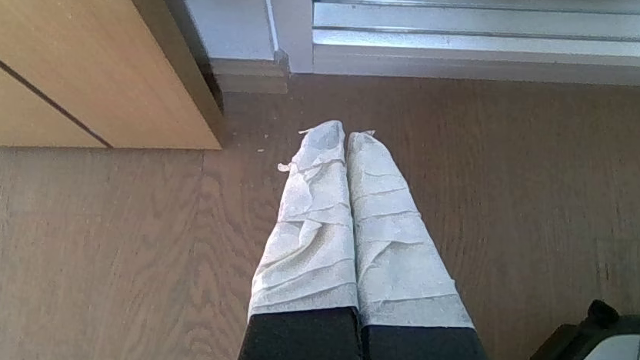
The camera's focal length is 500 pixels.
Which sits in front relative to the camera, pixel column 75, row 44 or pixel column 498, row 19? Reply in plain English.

The nearer to the camera, of pixel column 75, row 44 and pixel column 498, row 19, is pixel column 75, row 44.

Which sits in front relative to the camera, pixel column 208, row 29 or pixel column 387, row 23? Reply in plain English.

The nearer to the camera, of pixel column 208, row 29 and pixel column 387, row 23, is pixel column 208, row 29.

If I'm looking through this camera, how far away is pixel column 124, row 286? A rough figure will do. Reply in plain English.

Pixel column 124, row 286 is at a depth of 66 centimetres.

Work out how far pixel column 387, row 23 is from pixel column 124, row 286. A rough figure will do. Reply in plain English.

The distance of pixel column 387, row 23 from pixel column 124, row 286 is about 51 centimetres.

